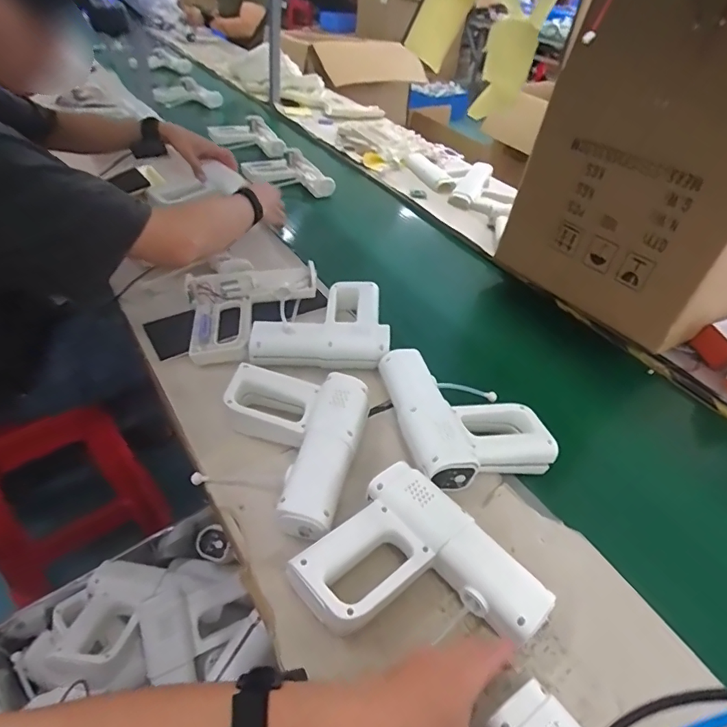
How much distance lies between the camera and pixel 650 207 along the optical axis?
0.717 m

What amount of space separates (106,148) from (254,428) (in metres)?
0.905

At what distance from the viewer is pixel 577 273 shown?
84.1 cm

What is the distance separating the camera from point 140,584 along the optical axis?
2.429 feet

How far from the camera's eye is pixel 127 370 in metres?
0.907

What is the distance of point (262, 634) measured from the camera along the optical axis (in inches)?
26.98

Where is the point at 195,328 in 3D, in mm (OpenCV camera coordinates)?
(-258, -53, 714)

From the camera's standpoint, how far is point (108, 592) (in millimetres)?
725

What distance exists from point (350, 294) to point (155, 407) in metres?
0.737

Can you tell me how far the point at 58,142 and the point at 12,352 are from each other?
46.3cm

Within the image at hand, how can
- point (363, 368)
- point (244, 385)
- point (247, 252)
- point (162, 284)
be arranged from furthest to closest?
point (247, 252) > point (162, 284) > point (363, 368) > point (244, 385)

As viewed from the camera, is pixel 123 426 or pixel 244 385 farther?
pixel 123 426

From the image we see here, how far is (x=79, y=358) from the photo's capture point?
33.84 inches

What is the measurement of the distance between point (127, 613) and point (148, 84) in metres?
2.352

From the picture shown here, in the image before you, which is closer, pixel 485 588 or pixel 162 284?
pixel 485 588

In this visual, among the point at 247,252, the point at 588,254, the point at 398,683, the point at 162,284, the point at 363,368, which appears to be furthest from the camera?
the point at 247,252

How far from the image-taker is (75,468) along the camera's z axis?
1281mm

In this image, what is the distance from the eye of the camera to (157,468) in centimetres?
136.3

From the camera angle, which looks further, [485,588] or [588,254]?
[588,254]

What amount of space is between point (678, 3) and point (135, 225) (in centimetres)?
79.9

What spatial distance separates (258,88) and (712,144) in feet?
6.031

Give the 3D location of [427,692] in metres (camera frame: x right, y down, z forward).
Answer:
(0.048, 0.245, 0.348)

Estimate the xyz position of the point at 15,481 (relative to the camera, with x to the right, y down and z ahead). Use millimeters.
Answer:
(-910, 308, 1220)
